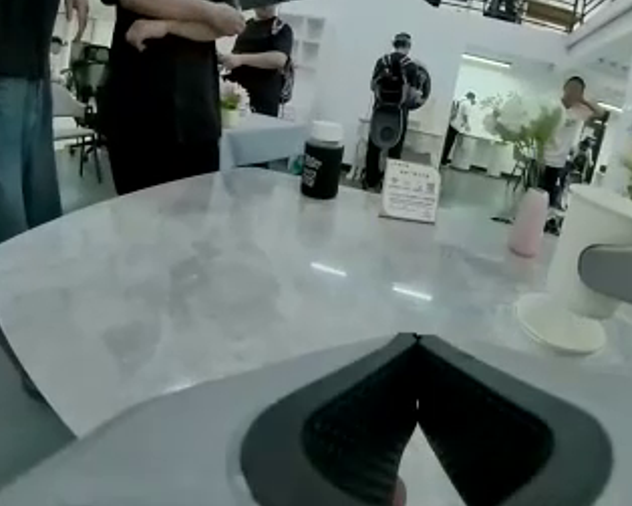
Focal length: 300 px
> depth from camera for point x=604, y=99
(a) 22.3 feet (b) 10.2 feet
(b)
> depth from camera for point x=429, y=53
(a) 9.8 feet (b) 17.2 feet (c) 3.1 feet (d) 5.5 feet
(a)
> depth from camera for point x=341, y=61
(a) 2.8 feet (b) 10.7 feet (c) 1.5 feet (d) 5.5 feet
(b)
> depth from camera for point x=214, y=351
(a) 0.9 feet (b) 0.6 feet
(a)
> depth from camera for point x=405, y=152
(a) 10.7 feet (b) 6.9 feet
(a)
